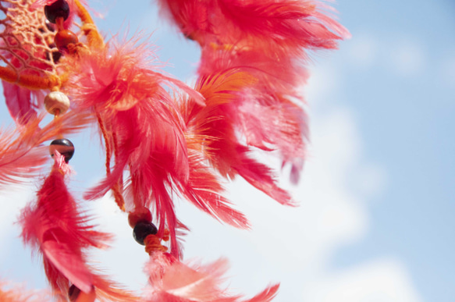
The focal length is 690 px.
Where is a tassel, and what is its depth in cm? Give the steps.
Position in the image: (137, 128)
Edges: (106, 48), (178, 256)
Apparent size = sqrt((178 - 106)^2 + (256 - 48)^2) = 220 px
Real size: about 9.9 cm
Distance from the camera = focal length * real size / apparent size = 690 * 9.9 / 220 = 31.1 cm
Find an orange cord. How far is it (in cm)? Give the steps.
Position in the image: (108, 165)
Edges: (98, 112), (122, 211)
Apparent size = sqrt((122 - 98)^2 + (211 - 112)^2) = 102 px
Real size: about 4.7 cm
Distance from the camera = focal length * real size / apparent size = 690 * 4.7 / 102 = 31.8 cm
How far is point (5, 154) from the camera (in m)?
0.300
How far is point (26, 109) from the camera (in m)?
0.392
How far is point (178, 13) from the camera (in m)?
0.381
